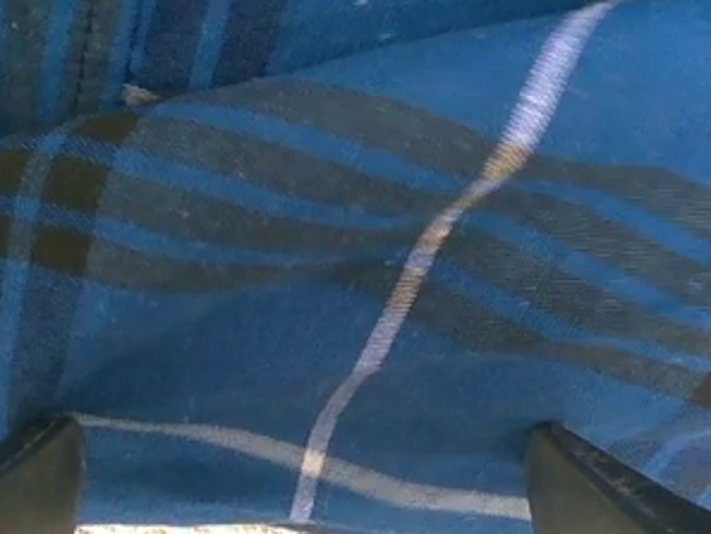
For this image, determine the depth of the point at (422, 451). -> 14.5 centimetres
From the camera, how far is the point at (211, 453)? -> 14.1 centimetres
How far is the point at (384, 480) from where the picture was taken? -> 14.7 centimetres
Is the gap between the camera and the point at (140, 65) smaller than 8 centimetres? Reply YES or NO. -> NO
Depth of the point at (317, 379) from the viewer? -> 13.7 centimetres
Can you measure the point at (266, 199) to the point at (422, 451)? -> 4.9 centimetres
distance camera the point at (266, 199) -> 12.2 centimetres
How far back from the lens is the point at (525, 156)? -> 12.0 centimetres
